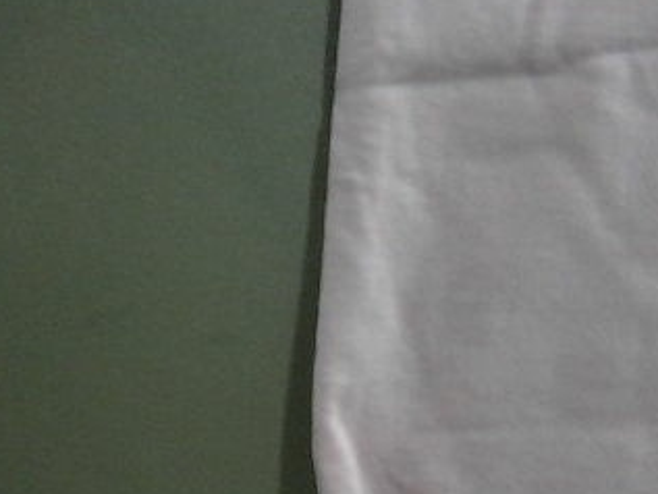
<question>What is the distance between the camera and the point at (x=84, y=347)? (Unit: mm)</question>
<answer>Roughly 165 millimeters.</answer>
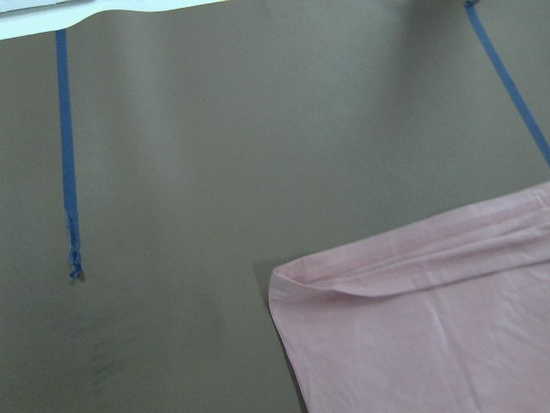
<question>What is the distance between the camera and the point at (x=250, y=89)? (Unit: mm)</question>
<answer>Roughly 364 millimeters.</answer>
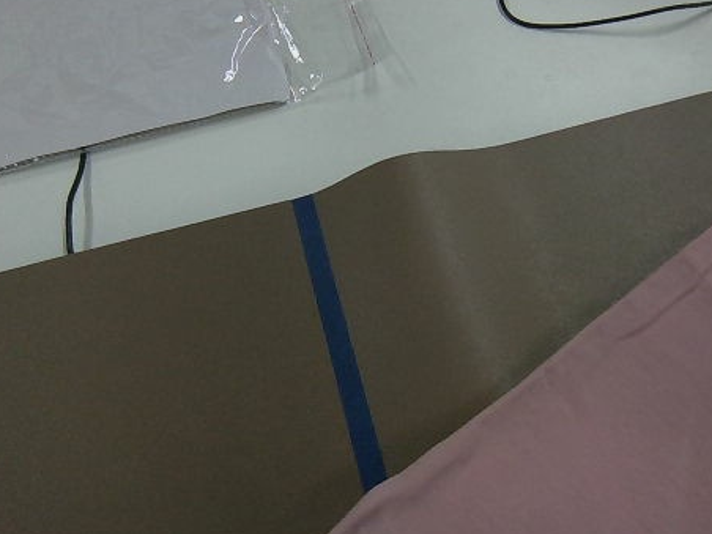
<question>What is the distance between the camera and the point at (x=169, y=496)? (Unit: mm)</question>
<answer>Roughly 282 millimeters.</answer>
